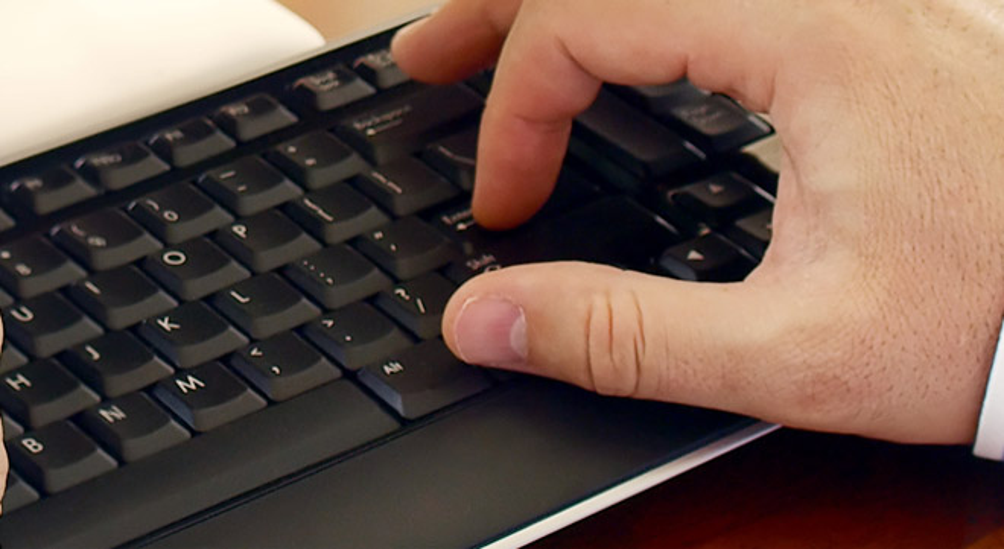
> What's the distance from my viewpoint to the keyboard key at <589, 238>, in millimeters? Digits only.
520
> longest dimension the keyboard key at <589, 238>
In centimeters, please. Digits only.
4.6
